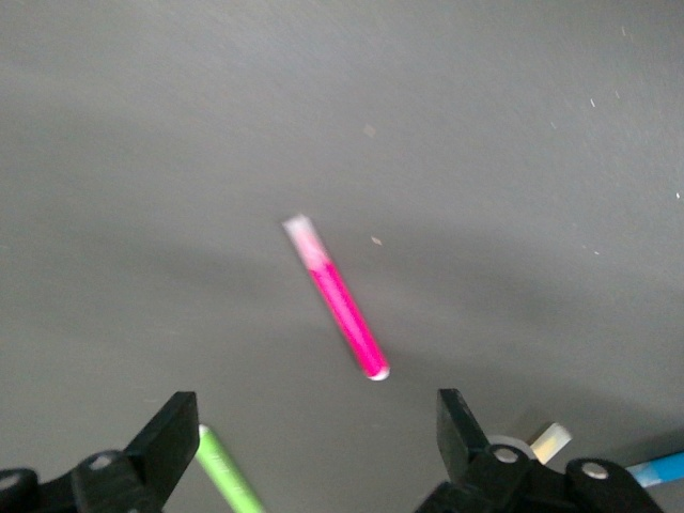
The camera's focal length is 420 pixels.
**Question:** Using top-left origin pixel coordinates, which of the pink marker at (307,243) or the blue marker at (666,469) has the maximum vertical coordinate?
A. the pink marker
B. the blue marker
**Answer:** B

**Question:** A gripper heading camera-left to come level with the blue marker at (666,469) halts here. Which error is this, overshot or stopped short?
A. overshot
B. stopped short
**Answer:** A

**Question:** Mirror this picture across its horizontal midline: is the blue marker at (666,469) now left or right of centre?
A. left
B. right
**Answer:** B

